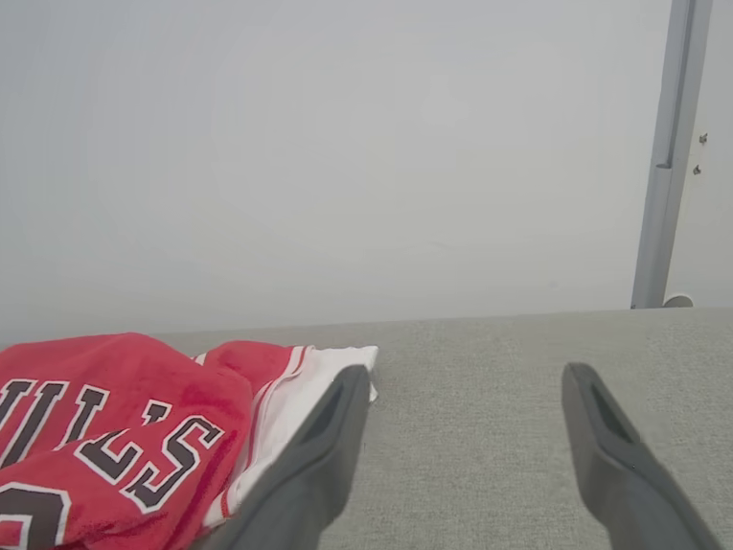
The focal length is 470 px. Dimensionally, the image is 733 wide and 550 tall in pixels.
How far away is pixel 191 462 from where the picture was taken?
0.265 metres

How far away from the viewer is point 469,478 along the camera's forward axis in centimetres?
26.9

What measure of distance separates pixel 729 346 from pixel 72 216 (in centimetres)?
72.6

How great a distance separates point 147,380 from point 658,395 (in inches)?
13.42

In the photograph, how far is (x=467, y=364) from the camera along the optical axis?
0.373 metres

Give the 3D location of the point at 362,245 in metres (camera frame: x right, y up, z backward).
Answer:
(-0.003, 0.037, -0.610)

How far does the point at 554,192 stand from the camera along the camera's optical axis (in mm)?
552

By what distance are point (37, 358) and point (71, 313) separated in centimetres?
43.0

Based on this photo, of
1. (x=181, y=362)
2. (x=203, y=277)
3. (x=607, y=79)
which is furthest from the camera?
(x=203, y=277)

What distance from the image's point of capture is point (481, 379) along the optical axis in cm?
35.2

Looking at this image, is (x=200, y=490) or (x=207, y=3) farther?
(x=207, y=3)

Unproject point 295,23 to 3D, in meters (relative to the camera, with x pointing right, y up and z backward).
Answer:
(-0.071, 0.259, -0.517)

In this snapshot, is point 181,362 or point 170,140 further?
point 170,140

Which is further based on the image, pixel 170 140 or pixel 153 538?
pixel 170 140

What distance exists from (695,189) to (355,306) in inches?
18.20

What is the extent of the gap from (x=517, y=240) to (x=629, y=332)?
8.45 inches

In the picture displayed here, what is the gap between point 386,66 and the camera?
52.1 centimetres

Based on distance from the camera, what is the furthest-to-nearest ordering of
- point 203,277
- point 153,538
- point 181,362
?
point 203,277
point 181,362
point 153,538

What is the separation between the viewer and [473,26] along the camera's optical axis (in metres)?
0.493

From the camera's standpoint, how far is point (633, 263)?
575mm

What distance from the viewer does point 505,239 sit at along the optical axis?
0.582 meters

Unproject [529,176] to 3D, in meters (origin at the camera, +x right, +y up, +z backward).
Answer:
(0.194, 0.118, -0.548)

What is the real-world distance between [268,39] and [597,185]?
401 mm
